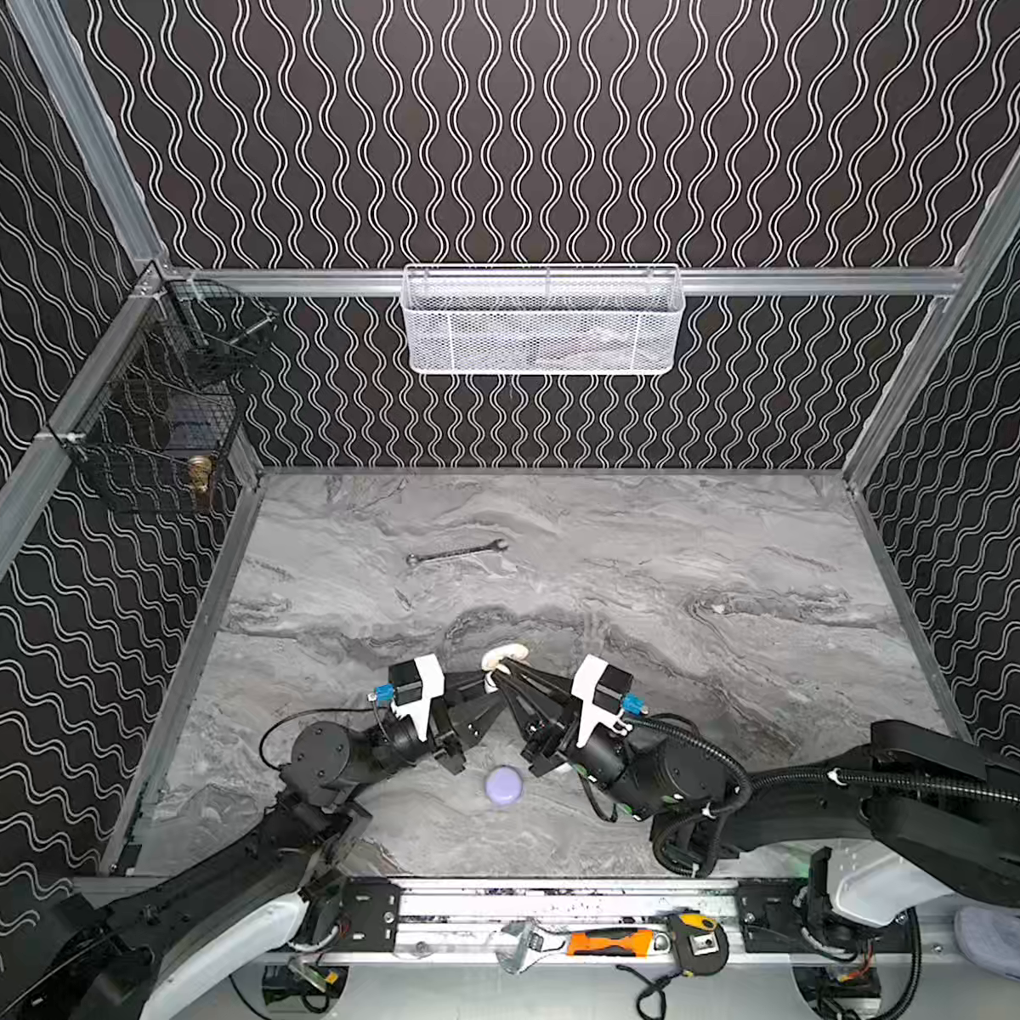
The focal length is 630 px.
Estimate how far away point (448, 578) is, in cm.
107.6
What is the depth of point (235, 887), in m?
0.526
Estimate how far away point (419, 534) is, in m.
1.139
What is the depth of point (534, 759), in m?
0.626
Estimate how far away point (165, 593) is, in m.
0.980
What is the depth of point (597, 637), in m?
1.010
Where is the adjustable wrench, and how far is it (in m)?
(513, 943), 0.737 m
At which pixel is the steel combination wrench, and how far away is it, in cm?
(494, 542), 111.8 cm
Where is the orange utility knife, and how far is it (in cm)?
(642, 943), 73.4 cm
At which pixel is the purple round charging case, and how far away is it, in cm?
(504, 786), 84.5 cm
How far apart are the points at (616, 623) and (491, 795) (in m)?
0.333
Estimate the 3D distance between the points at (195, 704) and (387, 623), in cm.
30.0
